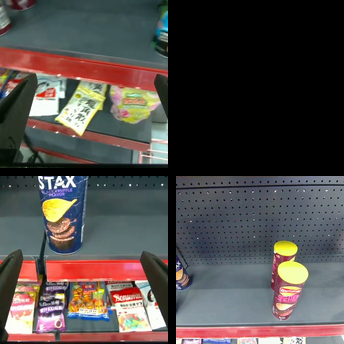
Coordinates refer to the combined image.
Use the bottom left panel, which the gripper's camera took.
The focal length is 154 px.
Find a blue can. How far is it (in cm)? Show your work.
Position in the image: (61, 214)
Endpoints: (43, 215), (84, 215)
Apparent span = 84 - 43 = 41 px
Physical span ≈ 6.4 cm
Distance from the camera = focal length · physical span / apparent span = 154 · 6.4 / 41 = 24.0 cm
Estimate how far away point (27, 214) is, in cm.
38.1
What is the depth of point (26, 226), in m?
0.347
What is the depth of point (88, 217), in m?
0.368
